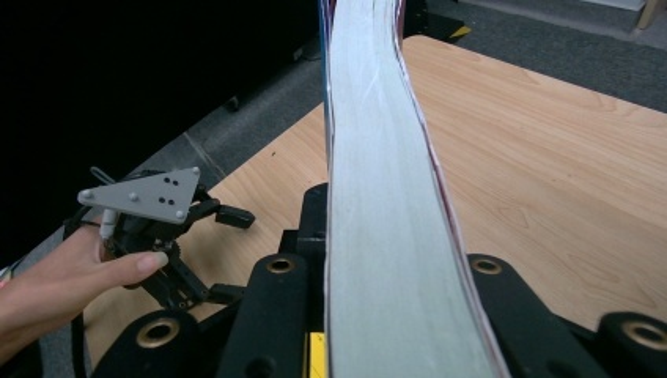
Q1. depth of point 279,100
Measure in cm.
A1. 154.9

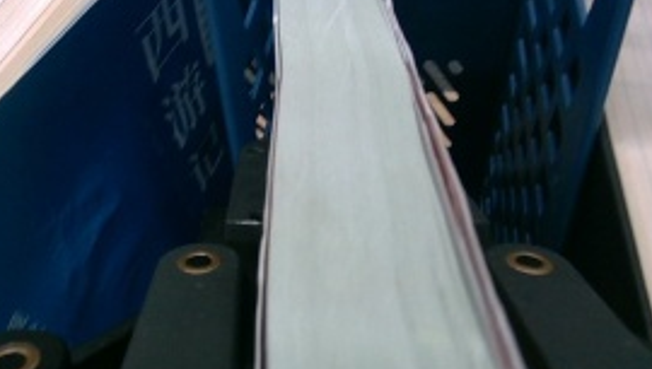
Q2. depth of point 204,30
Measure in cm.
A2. 17.2

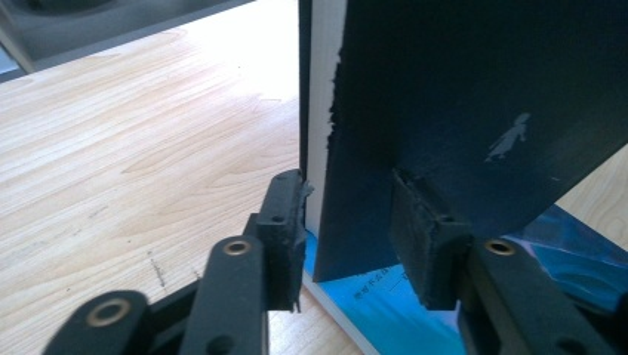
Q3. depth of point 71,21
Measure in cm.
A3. 143.9

